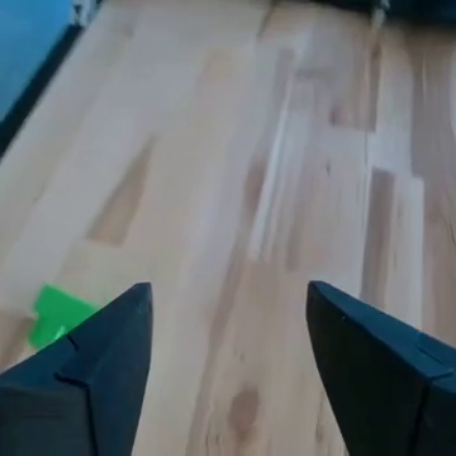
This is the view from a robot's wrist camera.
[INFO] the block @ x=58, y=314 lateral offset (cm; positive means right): -9.9
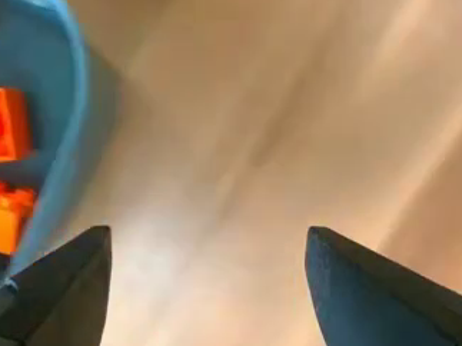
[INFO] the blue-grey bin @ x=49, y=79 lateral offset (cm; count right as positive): -7.0
